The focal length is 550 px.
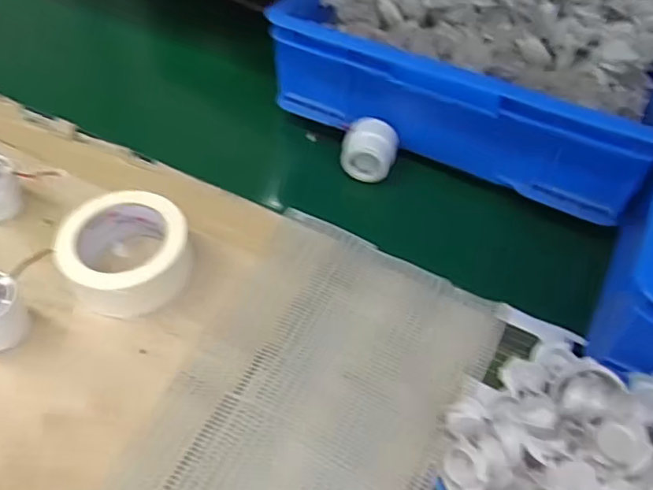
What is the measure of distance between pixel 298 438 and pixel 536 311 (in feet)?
0.889

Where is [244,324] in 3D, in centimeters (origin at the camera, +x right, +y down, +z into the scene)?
(-7.3, 7.1, 48.7)

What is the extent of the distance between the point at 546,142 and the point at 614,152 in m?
0.061

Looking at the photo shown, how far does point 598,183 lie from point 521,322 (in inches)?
6.31

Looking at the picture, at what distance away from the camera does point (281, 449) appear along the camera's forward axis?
41.8cm

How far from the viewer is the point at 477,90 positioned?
526 millimetres

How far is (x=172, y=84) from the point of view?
1144 mm

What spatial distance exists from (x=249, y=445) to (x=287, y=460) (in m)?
0.031

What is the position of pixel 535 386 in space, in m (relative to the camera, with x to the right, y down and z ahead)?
(0.163, 0.110, 0.428)

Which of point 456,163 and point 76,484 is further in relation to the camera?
point 456,163

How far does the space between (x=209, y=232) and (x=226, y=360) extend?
136 mm

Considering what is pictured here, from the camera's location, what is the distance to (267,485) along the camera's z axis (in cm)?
40.1

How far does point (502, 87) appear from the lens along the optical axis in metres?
0.529

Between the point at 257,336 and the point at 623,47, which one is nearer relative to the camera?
the point at 257,336

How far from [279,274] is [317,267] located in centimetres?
3.8

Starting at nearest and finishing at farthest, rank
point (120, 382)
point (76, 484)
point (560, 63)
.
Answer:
1. point (76, 484)
2. point (120, 382)
3. point (560, 63)

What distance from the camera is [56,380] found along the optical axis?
0.453 m

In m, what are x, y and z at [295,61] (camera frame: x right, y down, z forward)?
(-0.034, -0.203, 0.607)

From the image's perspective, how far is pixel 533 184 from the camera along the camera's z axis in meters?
0.576

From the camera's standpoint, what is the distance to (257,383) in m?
0.452

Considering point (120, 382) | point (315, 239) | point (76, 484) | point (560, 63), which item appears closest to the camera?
point (76, 484)

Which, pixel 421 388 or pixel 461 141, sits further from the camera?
pixel 461 141

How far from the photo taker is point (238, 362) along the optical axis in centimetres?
46.4
